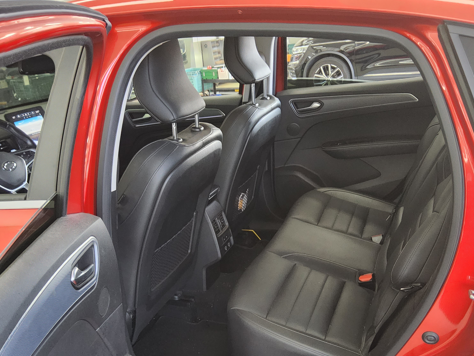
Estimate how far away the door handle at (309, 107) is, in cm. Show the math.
Edges: (293, 106), (322, 105)
Real size ≈ 13.9 cm
Size in the image = √((322 − 293)² + (106 − 105)²) = 29 px
Focal length ≈ 480 px
Distance from the camera = focal length × real size ÷ size in the image = 480 × 13.9 ÷ 29 = 230.1 cm
